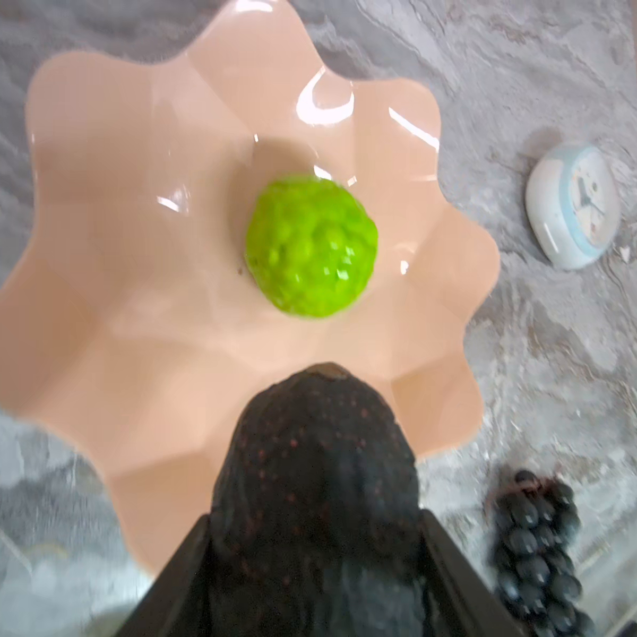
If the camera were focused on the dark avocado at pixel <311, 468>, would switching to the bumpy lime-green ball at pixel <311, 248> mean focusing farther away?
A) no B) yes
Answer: B) yes
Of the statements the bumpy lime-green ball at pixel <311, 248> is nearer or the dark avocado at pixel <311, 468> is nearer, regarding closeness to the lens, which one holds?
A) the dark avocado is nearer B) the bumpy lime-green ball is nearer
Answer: A) the dark avocado is nearer
